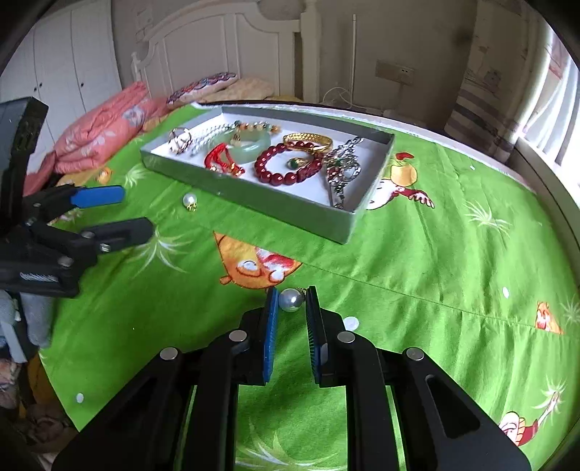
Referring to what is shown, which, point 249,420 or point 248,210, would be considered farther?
point 248,210

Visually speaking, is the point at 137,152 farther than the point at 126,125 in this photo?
No

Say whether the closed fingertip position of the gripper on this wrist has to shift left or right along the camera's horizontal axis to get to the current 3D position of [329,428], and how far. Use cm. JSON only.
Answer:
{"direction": "right", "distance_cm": 1.8}

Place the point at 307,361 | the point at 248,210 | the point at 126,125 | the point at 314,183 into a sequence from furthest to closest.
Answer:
the point at 126,125, the point at 314,183, the point at 248,210, the point at 307,361

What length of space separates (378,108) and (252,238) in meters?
1.022

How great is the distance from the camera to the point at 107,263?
0.505 ft

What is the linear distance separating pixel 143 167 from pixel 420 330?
36.8 centimetres

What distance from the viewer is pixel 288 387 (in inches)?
3.92

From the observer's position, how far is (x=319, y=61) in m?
0.792

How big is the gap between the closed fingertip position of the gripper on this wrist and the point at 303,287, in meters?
0.014

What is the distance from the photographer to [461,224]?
0.563 ft

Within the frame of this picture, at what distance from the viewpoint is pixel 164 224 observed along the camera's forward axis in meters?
0.181

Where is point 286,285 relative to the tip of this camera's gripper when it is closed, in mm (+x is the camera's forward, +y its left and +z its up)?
(13, 5, 7)

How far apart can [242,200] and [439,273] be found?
0.170 m

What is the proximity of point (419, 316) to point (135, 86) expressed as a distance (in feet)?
4.906

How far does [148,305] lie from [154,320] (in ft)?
0.045

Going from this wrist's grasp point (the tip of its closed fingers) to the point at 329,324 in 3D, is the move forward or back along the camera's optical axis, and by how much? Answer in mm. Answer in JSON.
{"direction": "back", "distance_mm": 41}

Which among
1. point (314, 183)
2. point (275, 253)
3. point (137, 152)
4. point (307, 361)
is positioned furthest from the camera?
point (137, 152)

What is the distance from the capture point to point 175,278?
14.6cm

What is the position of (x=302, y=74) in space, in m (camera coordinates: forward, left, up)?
(0.848, -0.051, 0.780)

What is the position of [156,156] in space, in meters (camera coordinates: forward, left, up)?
(0.216, 0.160, 0.098)

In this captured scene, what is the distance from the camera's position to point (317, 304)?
101 millimetres

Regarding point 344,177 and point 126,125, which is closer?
point 344,177

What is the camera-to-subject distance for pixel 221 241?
167 mm

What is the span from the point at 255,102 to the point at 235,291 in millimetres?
456

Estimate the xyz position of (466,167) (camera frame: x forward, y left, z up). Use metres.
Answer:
(0.252, -0.267, 0.111)

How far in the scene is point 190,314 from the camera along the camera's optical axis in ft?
0.421
